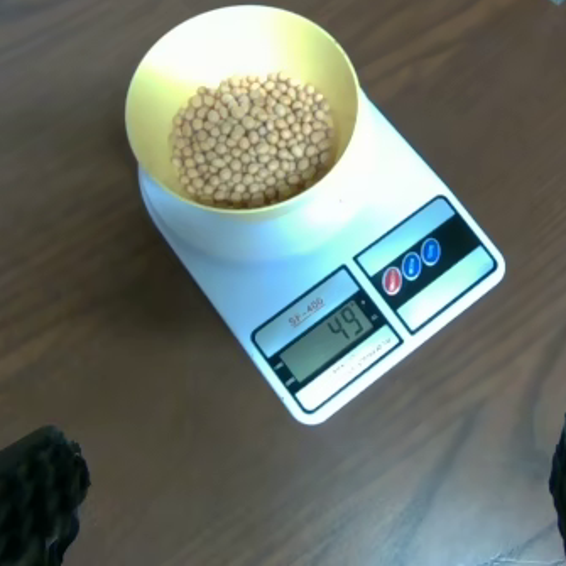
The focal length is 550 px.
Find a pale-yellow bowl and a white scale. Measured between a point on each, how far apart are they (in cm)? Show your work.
Pale-yellow bowl: at (240, 41), depth ≈ 30.7 cm
White scale: at (335, 301), depth ≈ 31.1 cm
Difference across the image ≈ 15.5 cm
Depth difference = 31.1 − 30.7 = 0.4 cm
Straight-line distance = √(difference across the image² + depth difference²) = √(15.5² + 0.4²) = 15.5 cm
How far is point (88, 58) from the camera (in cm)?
38.5
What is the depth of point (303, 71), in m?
0.317
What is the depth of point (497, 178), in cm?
35.4
